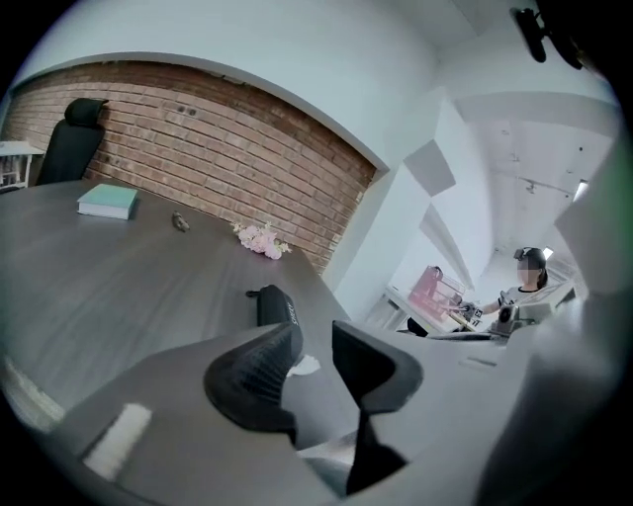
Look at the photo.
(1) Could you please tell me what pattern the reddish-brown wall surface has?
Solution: Rows of bricks
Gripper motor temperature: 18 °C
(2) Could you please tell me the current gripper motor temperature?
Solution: 18 °C
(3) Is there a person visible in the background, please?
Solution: Yes, there is a person in the background on the right.
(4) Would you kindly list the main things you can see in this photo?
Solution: Table, teal book or box, pink flowers, black chair, brick wall, person, black gripper
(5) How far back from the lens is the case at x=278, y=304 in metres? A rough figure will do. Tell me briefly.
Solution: Roughly 0.23 meters from the viewpoint.
